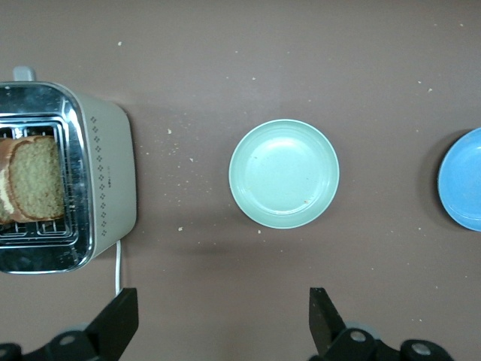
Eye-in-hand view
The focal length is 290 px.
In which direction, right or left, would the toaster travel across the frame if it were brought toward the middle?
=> right
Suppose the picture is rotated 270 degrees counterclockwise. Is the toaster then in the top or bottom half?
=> top
